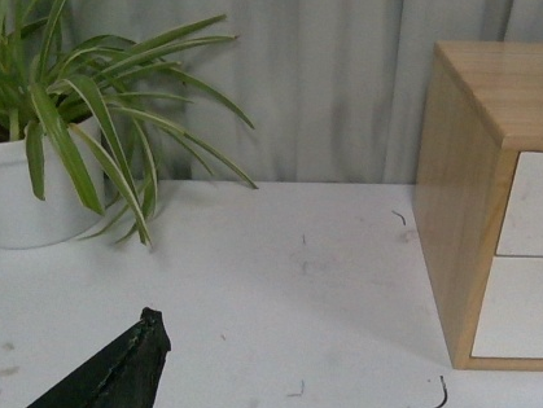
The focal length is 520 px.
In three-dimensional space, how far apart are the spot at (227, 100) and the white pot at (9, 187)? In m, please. 0.260 m
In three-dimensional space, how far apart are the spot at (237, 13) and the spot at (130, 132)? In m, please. 0.187 m
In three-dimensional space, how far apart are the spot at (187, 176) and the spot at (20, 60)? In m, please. 0.241 m
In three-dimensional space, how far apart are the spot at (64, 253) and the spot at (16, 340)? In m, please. 0.129 m
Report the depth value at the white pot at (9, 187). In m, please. 0.530 m
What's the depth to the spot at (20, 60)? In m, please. 0.582 m
